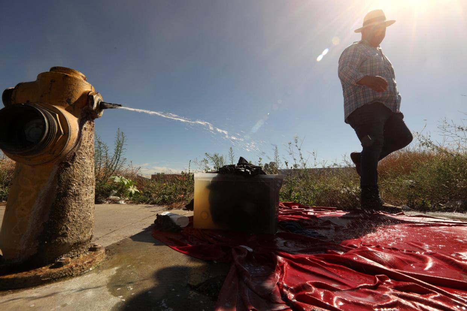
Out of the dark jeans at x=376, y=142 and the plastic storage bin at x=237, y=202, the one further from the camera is the dark jeans.
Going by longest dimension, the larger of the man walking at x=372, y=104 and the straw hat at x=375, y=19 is the man walking.
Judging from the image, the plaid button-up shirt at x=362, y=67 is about 69 centimetres long.
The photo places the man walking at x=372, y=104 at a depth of 219 centimetres.
